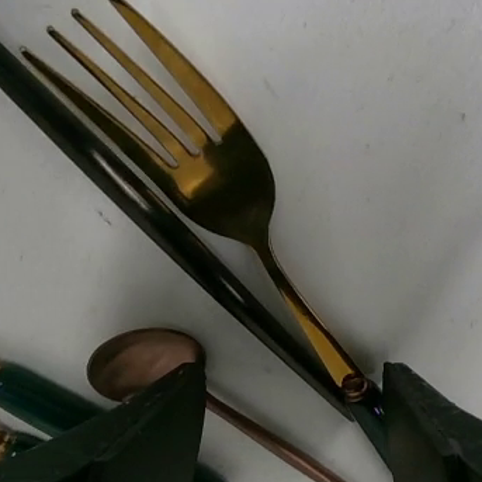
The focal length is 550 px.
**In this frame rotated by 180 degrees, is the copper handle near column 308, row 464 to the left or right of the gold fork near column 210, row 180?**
Left.

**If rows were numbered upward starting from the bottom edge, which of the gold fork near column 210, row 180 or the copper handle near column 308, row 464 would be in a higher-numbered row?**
The gold fork.

